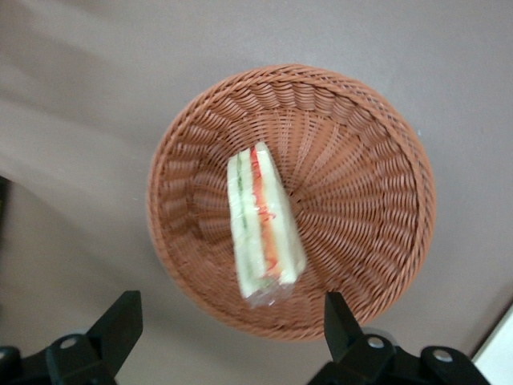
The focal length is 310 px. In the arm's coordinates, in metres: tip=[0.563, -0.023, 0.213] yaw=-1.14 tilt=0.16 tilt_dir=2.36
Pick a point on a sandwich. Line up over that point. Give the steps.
Sandwich: at (261, 224)
Spot straight below the gripper: (263, 228)
Gap right in the picture ~ -0.001 m
Gap up in the picture ~ 0.002 m
Picture right, in the arm's axes = (cos(yaw), sin(yaw)) = (cos(-1.14), sin(-1.14)) = (0.418, -0.909)
Picture up, in the arm's axes = (-sin(yaw), cos(yaw)) = (0.909, 0.418)
Move = gap right * picture right + gap up * picture up = -0.001 * (0.418, -0.909) + 0.002 * (0.909, 0.418) = (0.001, 0.002) m
Goal = tip + move = (0.563, -0.023) + (0.001, 0.002) = (0.564, -0.021) m
Length of the move = sqrt(0.001**2 + 0.002**2) = 0.002 m
Already lined up (within 0.02 m)? 0.002 < 0.02, so yes
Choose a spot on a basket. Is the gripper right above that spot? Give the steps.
Basket: at (361, 201)
Spot straight below the gripper: (263, 228)
Gap right in the picture ~ 0.097 m
Gap up in the picture ~ 0.006 m
Picture right, in the arm's axes = (cos(yaw), sin(yaw)) = (cos(-1.14), sin(-1.14)) = (0.418, -0.909)
Picture up, in the arm's axes = (-sin(yaw), cos(yaw)) = (0.909, 0.418)
Move = gap right * picture right + gap up * picture up = 0.097 * (0.418, -0.909) + 0.006 * (0.909, 0.418) = (0.046, -0.086) m
Goal = tip + move = (0.563, -0.023) + (0.046, -0.086) = (0.609, -0.109) m
Length of the move = sqrt(0.046**2 + (-0.086)**2) = 0.098 m
Lined up (within 0.02 m)? 0.098 >= 0.02, so no
